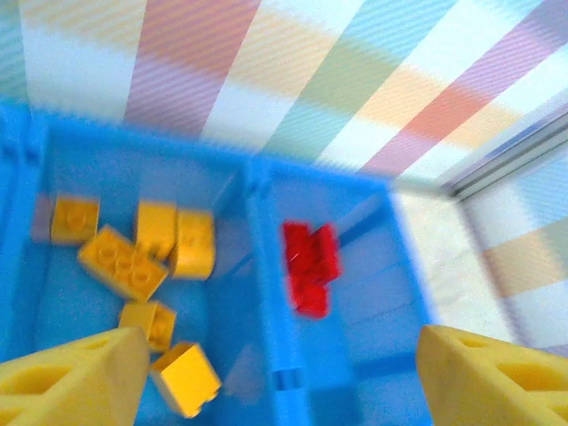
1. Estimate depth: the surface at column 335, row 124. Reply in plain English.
Along the camera's viewing axis, the surface at column 335, row 124 is 18.0 in out.
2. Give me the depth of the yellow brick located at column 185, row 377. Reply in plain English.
Seen from the camera, the yellow brick located at column 185, row 377 lies at a depth of 9.9 in.
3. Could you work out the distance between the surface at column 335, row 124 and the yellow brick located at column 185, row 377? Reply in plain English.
Going straight from the surface at column 335, row 124 to the yellow brick located at column 185, row 377 covers 13.5 in.
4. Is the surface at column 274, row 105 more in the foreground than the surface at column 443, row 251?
Yes
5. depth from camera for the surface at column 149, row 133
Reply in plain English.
The range from the camera to the surface at column 149, row 133 is 9.6 in.
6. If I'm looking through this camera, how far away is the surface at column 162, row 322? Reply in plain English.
The image puts the surface at column 162, row 322 at a depth of 10.9 in.
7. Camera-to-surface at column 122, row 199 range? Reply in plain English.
Looking through the camera, the surface at column 122, row 199 is about 11.6 in away.
